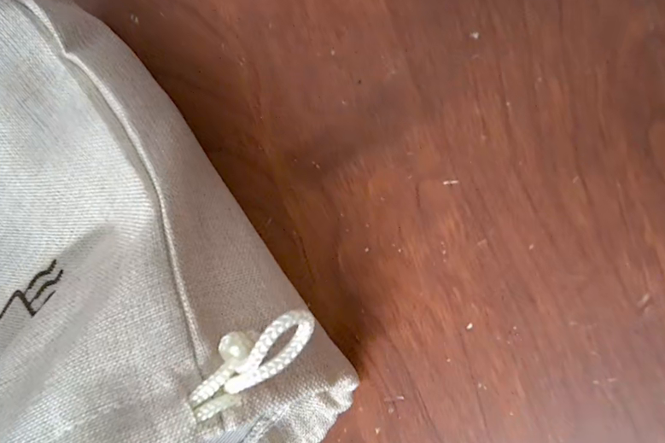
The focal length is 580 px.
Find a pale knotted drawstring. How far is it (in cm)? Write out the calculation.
Pixel: (246, 369)
Opposite edges: (188, 399), (309, 312)
Size in the image = √((309 − 188)² + (399 − 312)²) = 149 px
True size ≈ 4.3 cm
Depth = focal length × true size / size in the image = 580 × 4.3 / 149 = 16.7 cm
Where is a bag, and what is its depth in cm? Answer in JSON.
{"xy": [103, 262], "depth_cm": 19.7}
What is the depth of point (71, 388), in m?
0.184
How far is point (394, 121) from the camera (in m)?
0.183
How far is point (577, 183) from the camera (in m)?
0.155
